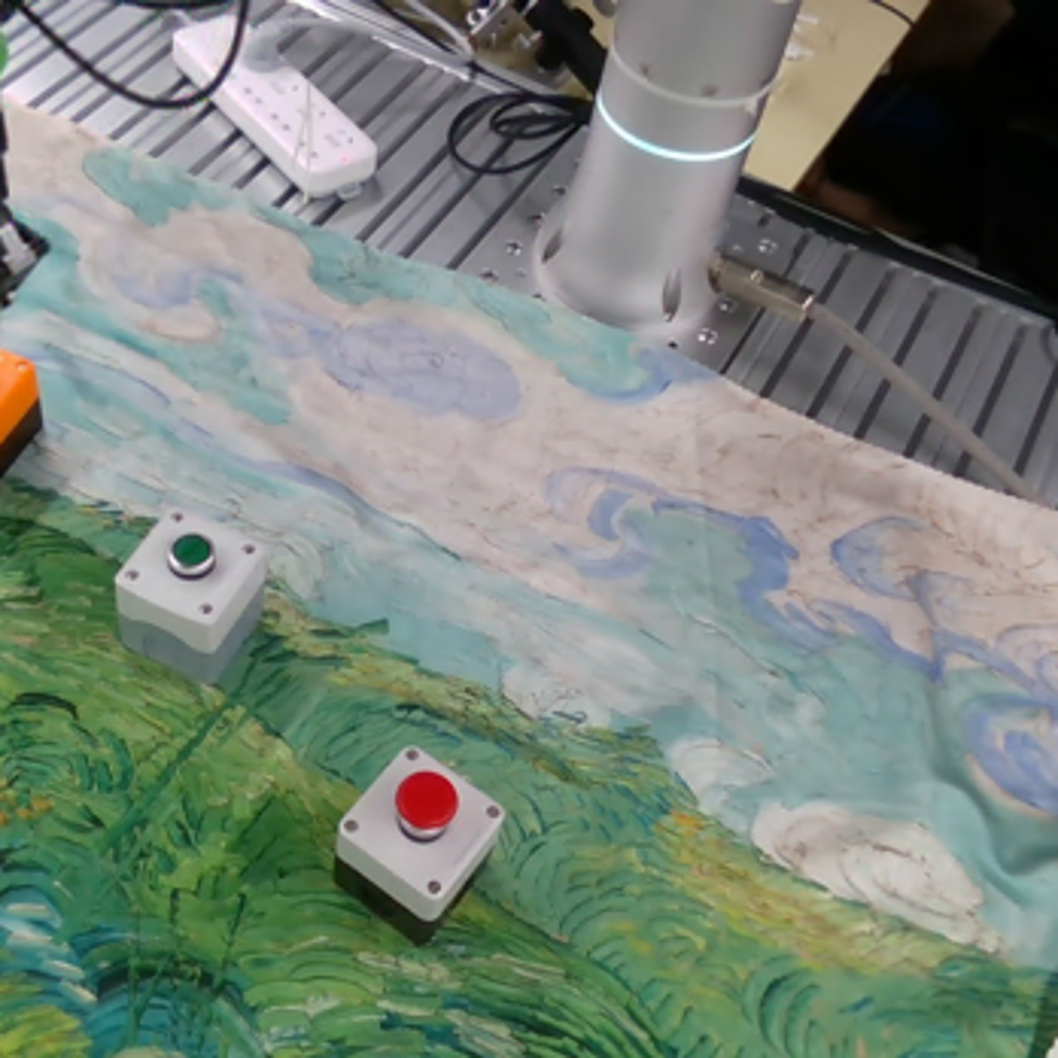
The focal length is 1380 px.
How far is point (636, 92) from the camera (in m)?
0.999
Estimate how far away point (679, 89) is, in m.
0.978
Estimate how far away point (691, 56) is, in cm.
95.6
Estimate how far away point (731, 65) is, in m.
0.959
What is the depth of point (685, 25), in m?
0.943
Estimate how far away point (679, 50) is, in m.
0.957
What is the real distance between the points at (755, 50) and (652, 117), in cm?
8.6
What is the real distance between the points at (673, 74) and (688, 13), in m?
0.046
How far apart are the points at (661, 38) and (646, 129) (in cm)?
7.2
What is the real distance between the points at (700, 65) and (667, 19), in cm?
3.9
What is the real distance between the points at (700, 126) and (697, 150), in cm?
2.1
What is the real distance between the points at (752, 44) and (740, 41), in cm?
1.1
